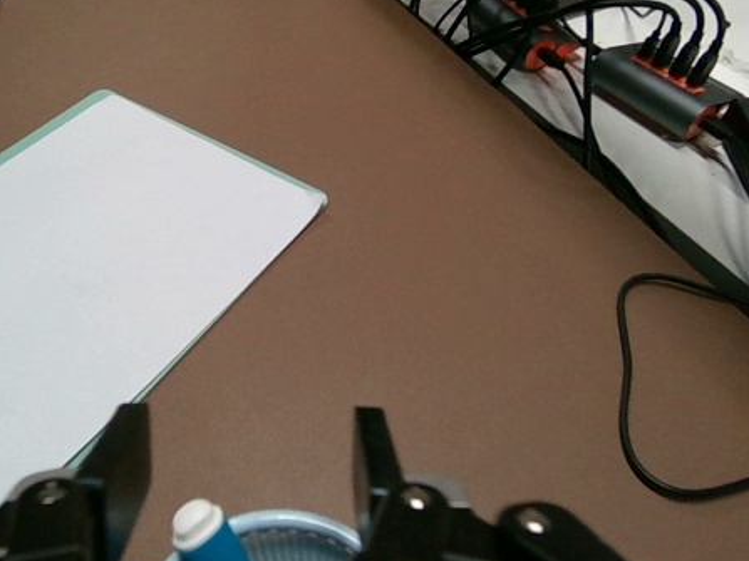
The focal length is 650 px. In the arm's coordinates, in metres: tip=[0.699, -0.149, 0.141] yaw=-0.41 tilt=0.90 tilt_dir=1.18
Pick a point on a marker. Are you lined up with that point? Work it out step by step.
Marker: pixel (213, 556)
Spot straight below the gripper: (264, 502)
Offset right in the image ≈ -0.011 m
Offset up in the image ≈ -0.022 m
Image right, in the arm's axes = (cos(yaw), sin(yaw)) = (cos(-0.41), sin(-0.41)) = (0.917, -0.399)
Image up, in the arm's axes = (-sin(yaw), cos(yaw)) = (0.399, 0.917)
Move = offset right × image right + offset up × image up = -0.011 × (0.917, -0.399) + (-0.022) × (0.399, 0.917) = (-0.019, -0.016) m
Target = tip + move = (0.699, -0.149) + (-0.019, -0.016) = (0.680, -0.165) m
Length of the move = √((-0.019)² + (-0.016)²) = 0.025 m
Lined up (within 0.02 m)? 0.025 ≥ 0.02, so no
